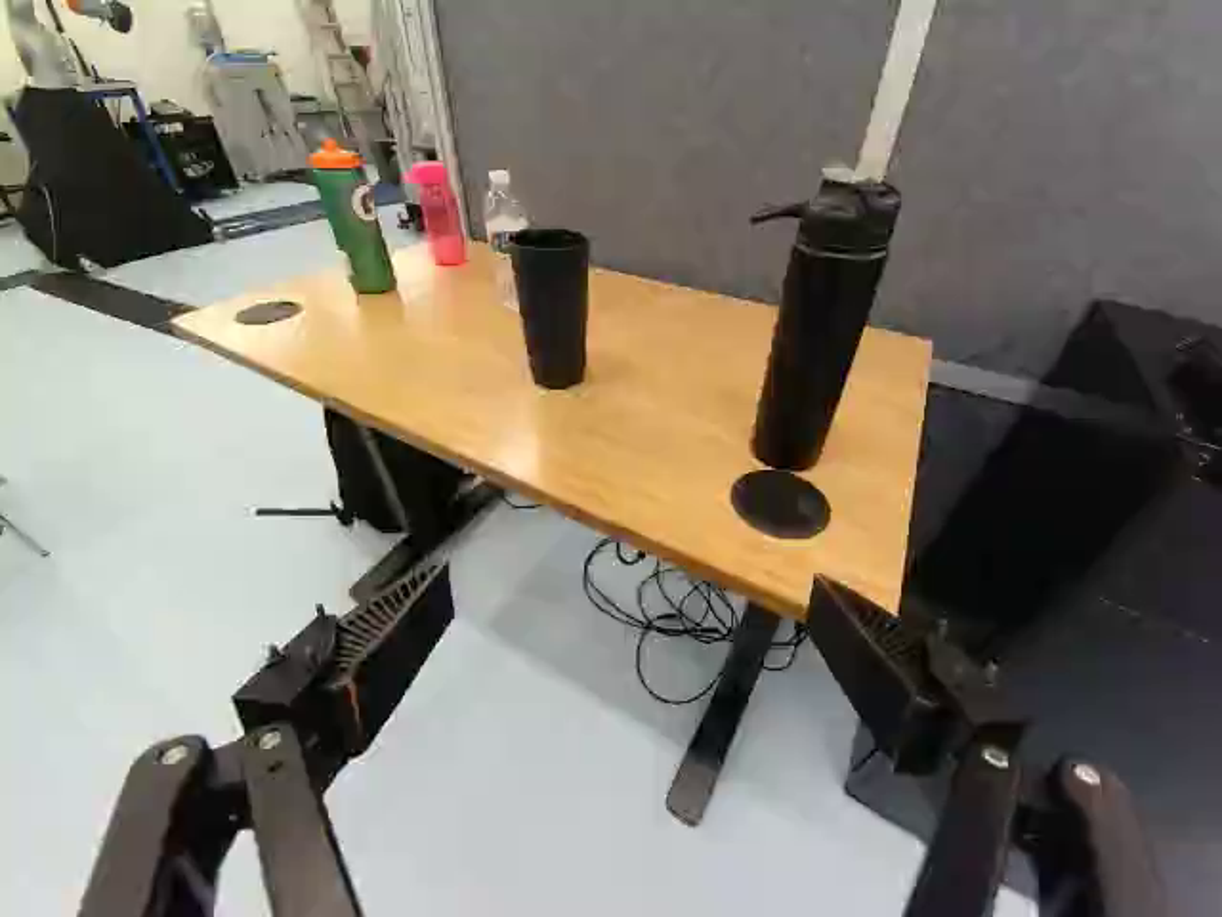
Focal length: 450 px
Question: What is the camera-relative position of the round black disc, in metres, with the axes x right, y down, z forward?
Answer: 0.144, 0.026, 0.432

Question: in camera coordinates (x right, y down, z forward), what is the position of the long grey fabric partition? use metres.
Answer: 0.036, -0.611, 0.760

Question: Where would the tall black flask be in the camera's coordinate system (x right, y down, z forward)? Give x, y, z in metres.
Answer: 0.164, -0.118, 0.380

